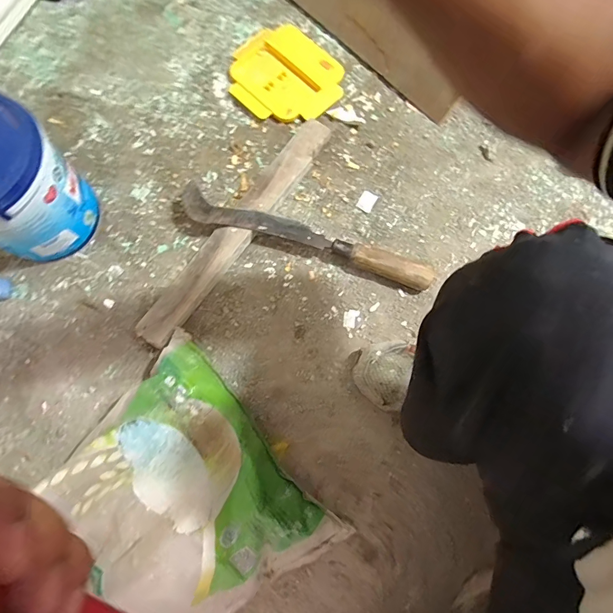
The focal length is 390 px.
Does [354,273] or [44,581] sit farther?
[354,273]

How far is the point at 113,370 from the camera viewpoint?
0.614 meters

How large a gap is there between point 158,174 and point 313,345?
40.7 centimetres

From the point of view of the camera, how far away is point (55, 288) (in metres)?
0.646

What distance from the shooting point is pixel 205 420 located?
0.518 meters

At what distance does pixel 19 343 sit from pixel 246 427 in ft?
1.337

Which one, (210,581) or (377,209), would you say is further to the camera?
(377,209)

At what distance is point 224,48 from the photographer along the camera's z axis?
30.01 inches

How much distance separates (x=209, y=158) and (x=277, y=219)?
0.628 ft

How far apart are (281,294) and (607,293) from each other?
0.503m

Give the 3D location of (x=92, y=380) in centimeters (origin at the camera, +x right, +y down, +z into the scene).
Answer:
(-34.0, 11.8, 61.4)

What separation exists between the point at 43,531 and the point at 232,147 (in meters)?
0.673

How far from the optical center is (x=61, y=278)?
64.9cm

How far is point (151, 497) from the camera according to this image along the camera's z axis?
489 mm

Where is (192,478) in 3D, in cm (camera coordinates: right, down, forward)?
(-14.6, 22.0, 49.6)

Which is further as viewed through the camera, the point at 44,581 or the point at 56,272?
the point at 56,272

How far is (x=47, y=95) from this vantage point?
2.365 ft

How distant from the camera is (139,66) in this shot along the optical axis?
0.739 meters

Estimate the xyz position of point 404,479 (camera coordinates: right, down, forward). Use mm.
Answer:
(148, 260, 582)

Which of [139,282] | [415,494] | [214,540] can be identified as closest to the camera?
[214,540]

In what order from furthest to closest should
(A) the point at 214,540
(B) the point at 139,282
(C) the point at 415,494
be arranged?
(B) the point at 139,282 → (C) the point at 415,494 → (A) the point at 214,540

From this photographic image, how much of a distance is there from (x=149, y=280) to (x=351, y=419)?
402 millimetres

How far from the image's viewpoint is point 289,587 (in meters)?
0.553
